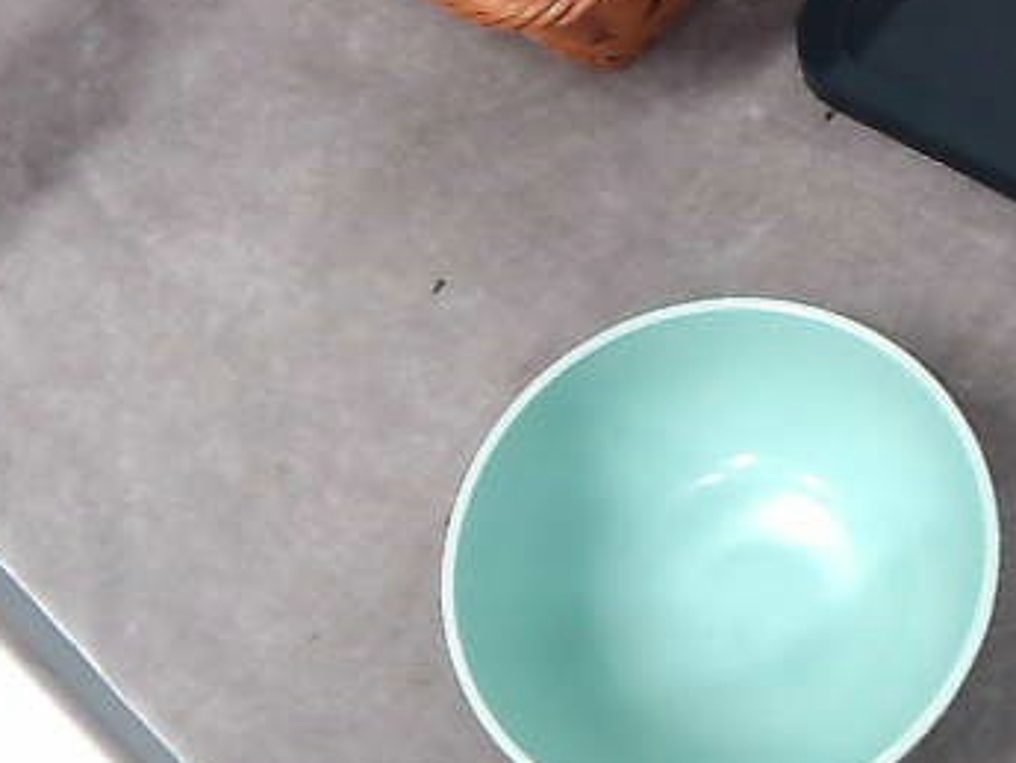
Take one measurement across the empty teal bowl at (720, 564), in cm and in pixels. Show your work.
Actual span ≈ 11.6 cm
Opposite edges: (449, 536), (993, 597)
Span in pixels = √((993 − 449)² + (597 − 536)²) = 547 px
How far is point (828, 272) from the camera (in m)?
0.356
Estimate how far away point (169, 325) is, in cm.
42.9
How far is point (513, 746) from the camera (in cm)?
27.7
